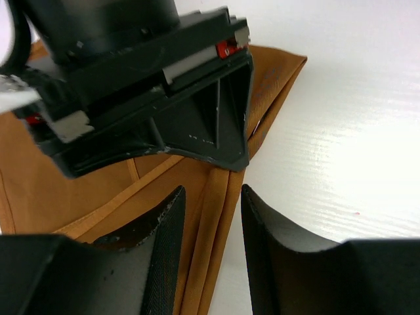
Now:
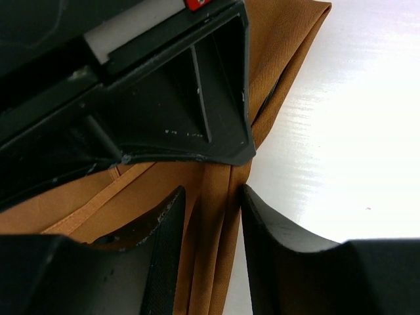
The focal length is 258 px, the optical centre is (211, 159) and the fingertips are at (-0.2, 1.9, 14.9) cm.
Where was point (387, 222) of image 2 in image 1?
[373, 225]
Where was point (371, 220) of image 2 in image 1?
[361, 223]
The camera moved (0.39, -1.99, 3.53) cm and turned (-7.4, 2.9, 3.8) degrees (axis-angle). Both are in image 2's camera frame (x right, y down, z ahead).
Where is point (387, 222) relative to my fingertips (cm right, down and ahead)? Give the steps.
In image 1: (373, 225)
Lens distortion: small
Without the rotation = (373, 225) rotated by (7.4, -2.9, -3.8) degrees = (355, 179)
Shift in y = 179 - 222 = -43 px
Pixels from centre = 179 - 159 = 20 px
Depth = (focal length * move down - pixels from centre * move ahead) / shift = (258 * (-1.99) - 20 * 3.53) / (-43) = (-513.42 - 70.6) / (-43) = -584.02 / (-43) = 13.6 cm
Right of the camera: about 9.5 cm
Down from the camera: about 3.4 cm
Offset = (right, down, depth) - fingertips = (9.5, 3.4, 13.6) - (-0.2, 1.9, 14.9) = (9.7, 1.5, -1.3) cm
Between the fingers? no
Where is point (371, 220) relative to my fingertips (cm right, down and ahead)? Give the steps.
In image 1: (361, 223)
Lens distortion: small
Without the rotation = (361, 223) rotated by (7.4, -2.9, -3.8) degrees = (344, 178)
Shift in y = 178 - 220 = -42 px
Pixels from centre = 178 - 159 = 19 px
Depth = (focal length * move down - pixels from centre * move ahead) / shift = (258 * (-1.99) - 19 * 3.53) / (-42) = (-513.42 - 67.07) / (-42) = -580.49 / (-42) = 13.8 cm
Right of the camera = (x - centre x) * depth / focal length = (371 - 211) * 13.8 / 258 = 8.6 cm
Down from the camera = (y - centre y) * depth / focal length = (220 - 159) * 13.8 / 258 = 3.3 cm
Offset = (right, down, depth) - fingertips = (8.6, 3.3, 13.8) - (-0.2, 1.9, 14.9) = (8.8, 1.4, -1.1) cm
Between the fingers? no
